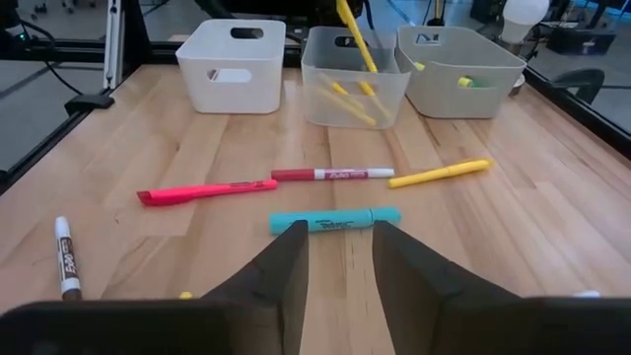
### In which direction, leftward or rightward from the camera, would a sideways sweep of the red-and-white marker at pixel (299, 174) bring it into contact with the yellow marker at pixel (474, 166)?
rightward

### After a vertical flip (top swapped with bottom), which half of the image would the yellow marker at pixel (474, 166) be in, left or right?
right

